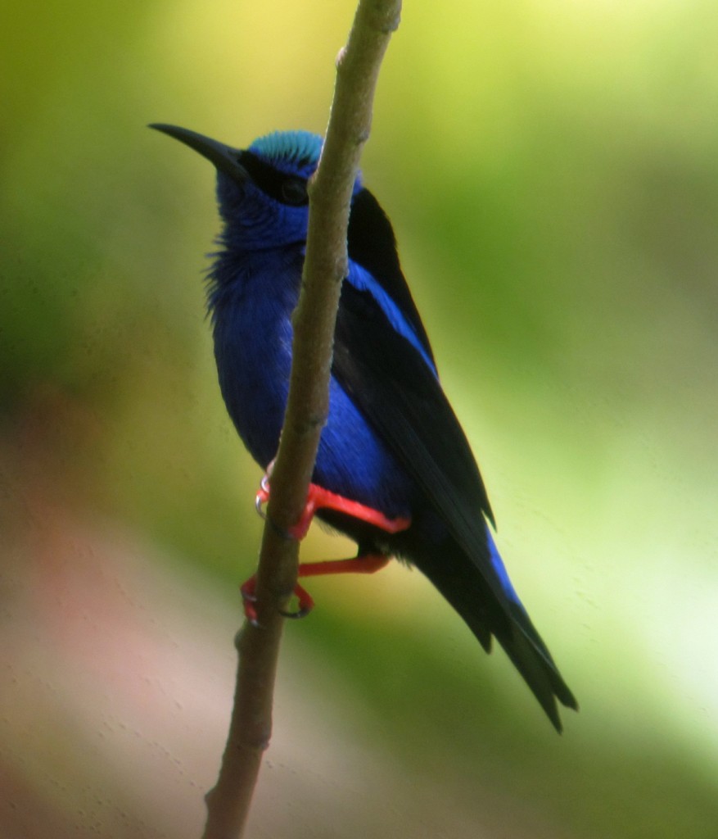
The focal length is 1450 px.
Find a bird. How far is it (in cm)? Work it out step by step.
Pixel: (368, 392)
Opposite edges: (179, 128), (557, 727)
Span in the image = sqrt((557 - 179)**2 + (727 - 128)**2) = 708 px
Physical span ~ 11.5 cm
Depth = focal length * physical span / span in the image = 1450 * 11.5 / 708 = 23.6 cm
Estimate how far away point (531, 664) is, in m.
0.230
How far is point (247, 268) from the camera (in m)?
0.241
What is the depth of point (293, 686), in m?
0.231
